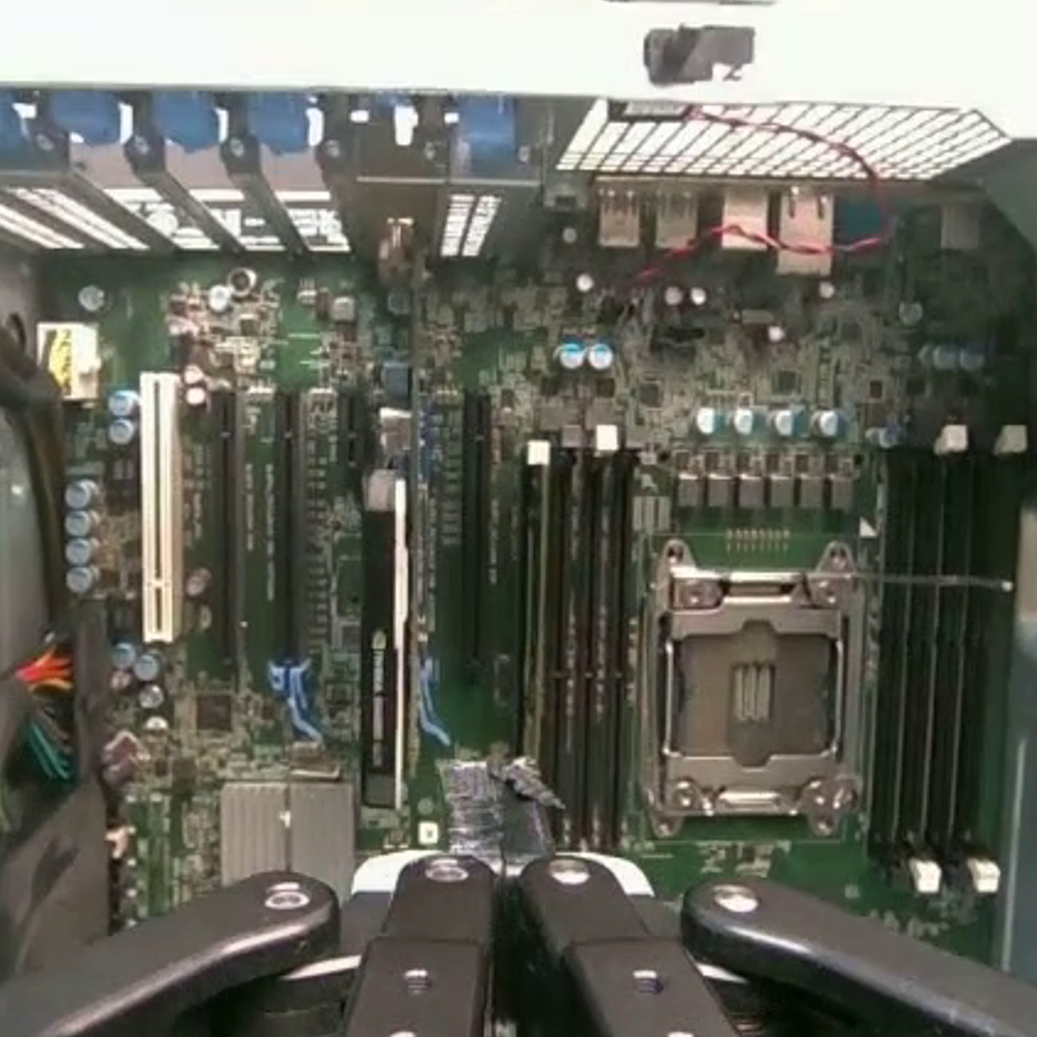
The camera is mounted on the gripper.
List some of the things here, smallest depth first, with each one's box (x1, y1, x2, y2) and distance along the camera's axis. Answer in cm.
green computer motherboard: [44, 209, 1027, 958], 32.2 cm
silver CPU socket: [641, 541, 863, 835], 32.8 cm

